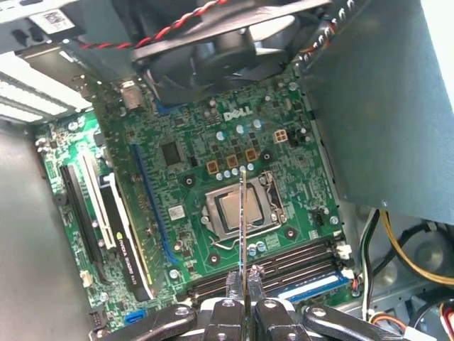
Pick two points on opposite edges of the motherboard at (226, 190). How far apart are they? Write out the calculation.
Physical size ~ 24.7 cm
Edge pixels: (61, 212), (328, 178)
Size in pixels = sqrt((328 - 61)**2 + (212 - 178)**2) = 269 px
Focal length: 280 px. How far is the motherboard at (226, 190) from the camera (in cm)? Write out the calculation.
Depth = focal length * physical size / size in pixels = 280 * 24.7 / 269 = 25.7 cm
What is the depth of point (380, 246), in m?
0.280
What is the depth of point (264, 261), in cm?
25.6
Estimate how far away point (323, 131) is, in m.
0.266
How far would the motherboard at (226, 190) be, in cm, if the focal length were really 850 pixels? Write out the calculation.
Depth = focal length * physical size / size in pixels = 850 * 24.7 / 269 = 78.0 cm
